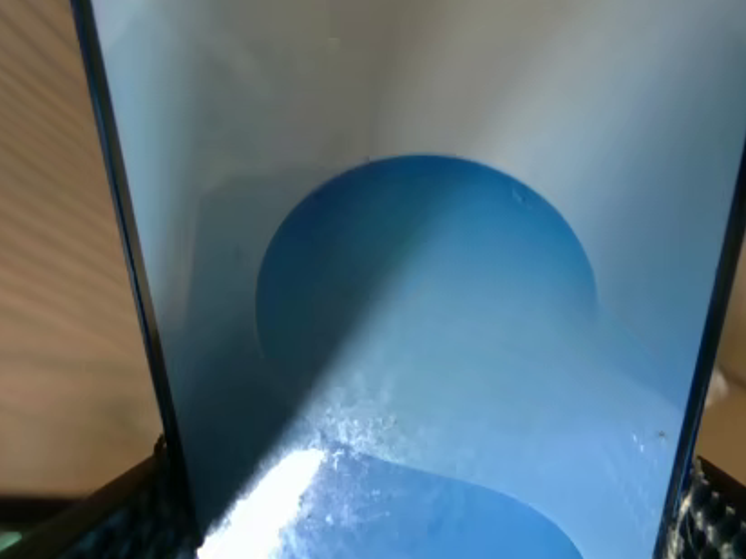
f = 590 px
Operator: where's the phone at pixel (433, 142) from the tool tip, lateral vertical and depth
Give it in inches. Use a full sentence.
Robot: Using the gripper's own axes, the move from the fingertips to the phone is 0.0 in right, 2.2 in up and 0.2 in back.
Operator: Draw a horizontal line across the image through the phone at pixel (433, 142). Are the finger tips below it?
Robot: Yes.
